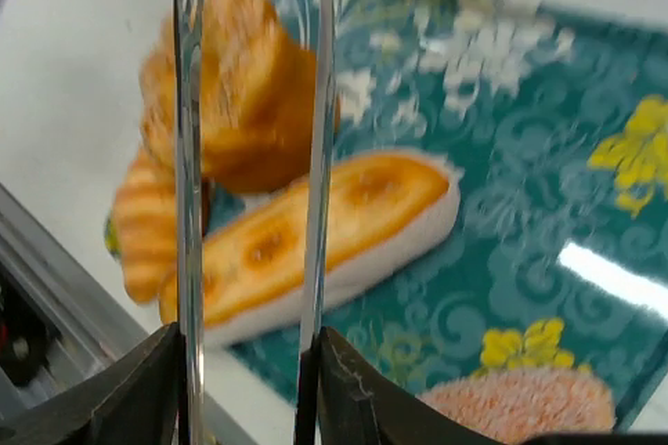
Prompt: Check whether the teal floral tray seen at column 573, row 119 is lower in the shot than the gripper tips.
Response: No.

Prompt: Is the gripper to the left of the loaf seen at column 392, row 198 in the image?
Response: yes

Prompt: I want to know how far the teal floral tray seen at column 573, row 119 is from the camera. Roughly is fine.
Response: 28 centimeters from the camera.

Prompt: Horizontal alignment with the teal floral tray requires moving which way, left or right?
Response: Right.

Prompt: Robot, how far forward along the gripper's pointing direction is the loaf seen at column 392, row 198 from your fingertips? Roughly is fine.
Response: Approximately 13 centimeters.

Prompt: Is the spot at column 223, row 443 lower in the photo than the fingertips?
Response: Yes.

